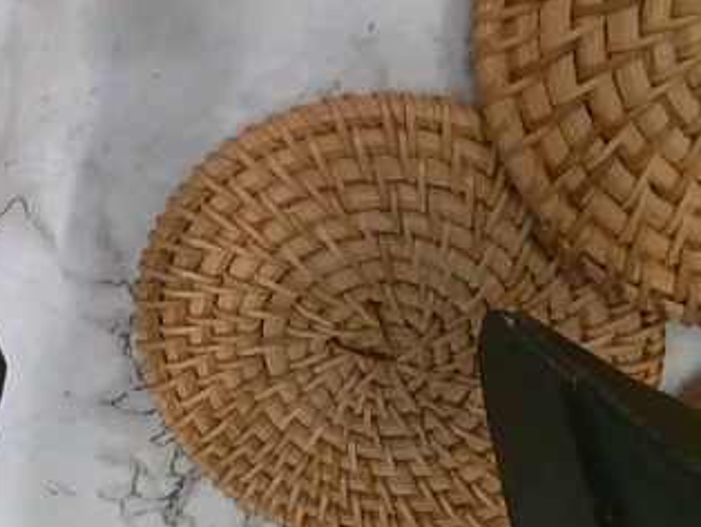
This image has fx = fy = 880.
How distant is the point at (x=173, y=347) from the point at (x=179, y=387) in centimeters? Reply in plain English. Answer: Close to 0.9 cm.
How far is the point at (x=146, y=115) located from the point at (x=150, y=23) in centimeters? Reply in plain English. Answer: It's about 1.7 cm.
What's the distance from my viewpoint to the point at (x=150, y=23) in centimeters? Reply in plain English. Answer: Estimated at 15.2 cm.
